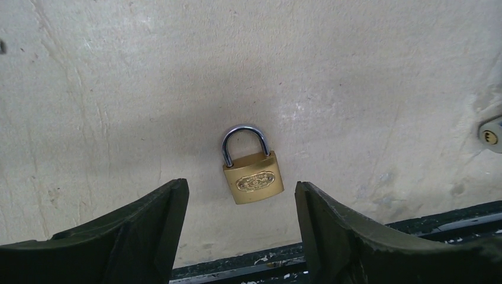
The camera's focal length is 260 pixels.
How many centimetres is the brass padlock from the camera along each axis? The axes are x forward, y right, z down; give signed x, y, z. 17.2, -0.2, 1.9
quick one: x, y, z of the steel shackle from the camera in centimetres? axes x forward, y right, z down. 16.6, -0.3, -1.1
